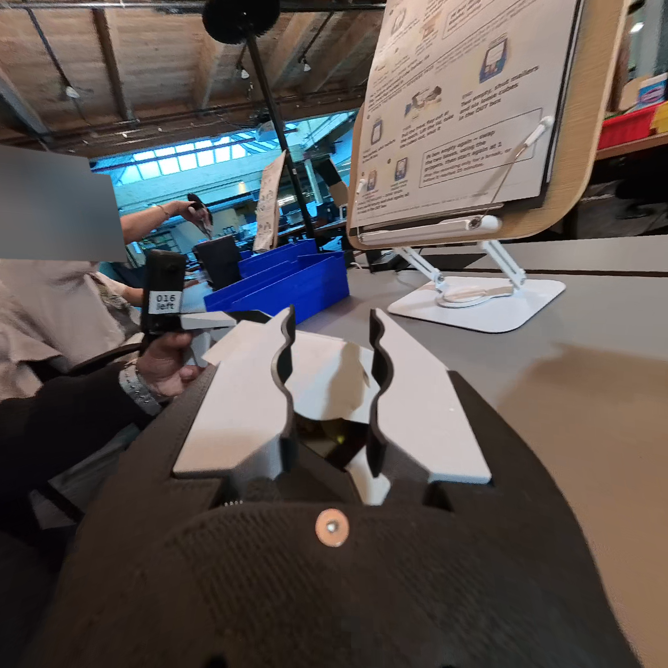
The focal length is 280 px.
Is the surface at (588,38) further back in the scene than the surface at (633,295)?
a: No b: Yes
a
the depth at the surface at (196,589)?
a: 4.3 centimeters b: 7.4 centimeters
a
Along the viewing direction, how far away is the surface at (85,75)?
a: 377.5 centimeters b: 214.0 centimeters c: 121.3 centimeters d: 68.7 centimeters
a
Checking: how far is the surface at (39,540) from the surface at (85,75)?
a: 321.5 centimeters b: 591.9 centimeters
b
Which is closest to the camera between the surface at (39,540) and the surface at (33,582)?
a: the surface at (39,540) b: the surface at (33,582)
b
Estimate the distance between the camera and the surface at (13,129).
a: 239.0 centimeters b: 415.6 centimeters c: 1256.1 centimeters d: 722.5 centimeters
b
